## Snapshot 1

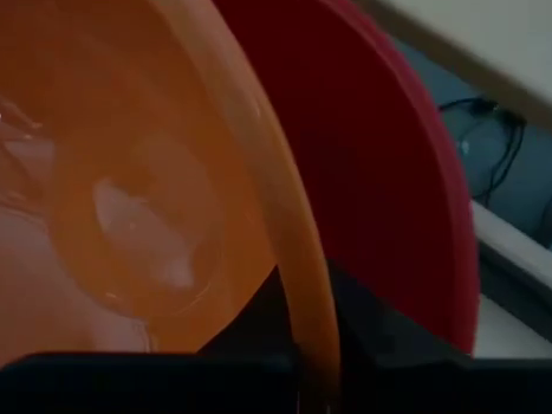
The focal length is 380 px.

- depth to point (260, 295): 8 cm
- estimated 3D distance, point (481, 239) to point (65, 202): 20 cm
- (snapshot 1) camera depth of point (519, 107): 22 cm
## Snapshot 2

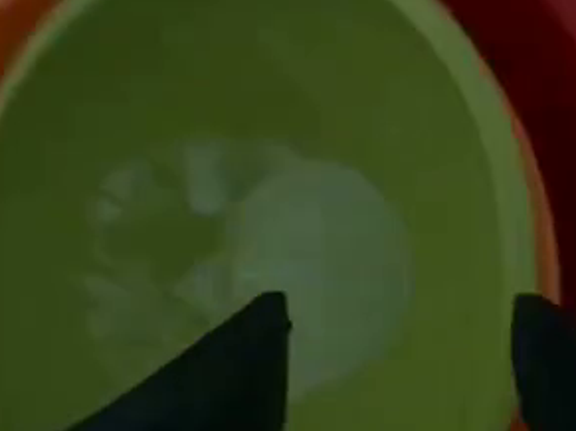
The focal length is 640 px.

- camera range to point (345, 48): 20 cm
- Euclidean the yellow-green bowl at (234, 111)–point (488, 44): 10 cm
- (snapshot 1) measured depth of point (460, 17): 21 cm
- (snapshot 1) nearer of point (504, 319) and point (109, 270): point (109, 270)
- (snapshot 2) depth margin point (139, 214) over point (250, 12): 4 cm
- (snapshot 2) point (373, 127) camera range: 21 cm
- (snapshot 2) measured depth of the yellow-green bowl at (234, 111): 24 cm
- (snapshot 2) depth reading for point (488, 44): 17 cm
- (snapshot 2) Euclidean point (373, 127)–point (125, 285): 11 cm
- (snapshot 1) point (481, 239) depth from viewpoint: 21 cm
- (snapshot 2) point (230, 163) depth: 24 cm
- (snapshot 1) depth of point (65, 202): 15 cm
